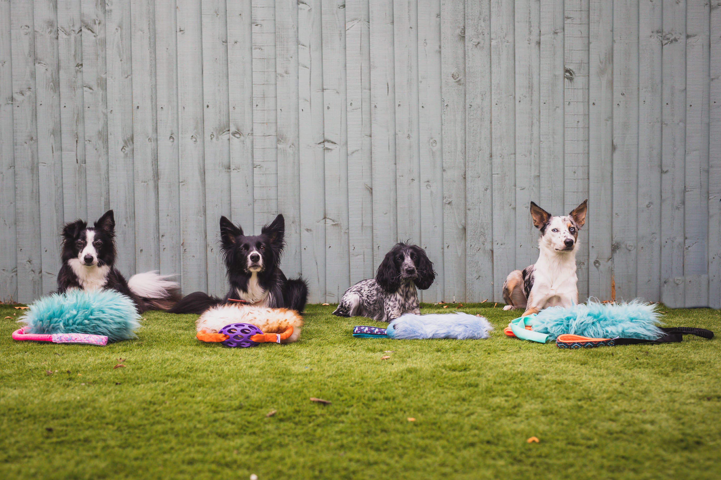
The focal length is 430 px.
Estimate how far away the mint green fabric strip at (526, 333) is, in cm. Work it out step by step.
Edge pixels: (514, 334), (548, 334)
True span: about 19.3 cm
Span in the image = 548 - 514 = 34 px
Depth = focal length * true span / span in the image = 430 * 19.3 / 34 = 244.1 cm
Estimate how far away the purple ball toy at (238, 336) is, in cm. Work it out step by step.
Edge pixels: (218, 332), (263, 332)
True span: about 24.1 cm
Span in the image = 263 - 218 = 45 px
Depth = focal length * true span / span in the image = 430 * 24.1 / 45 = 230.3 cm
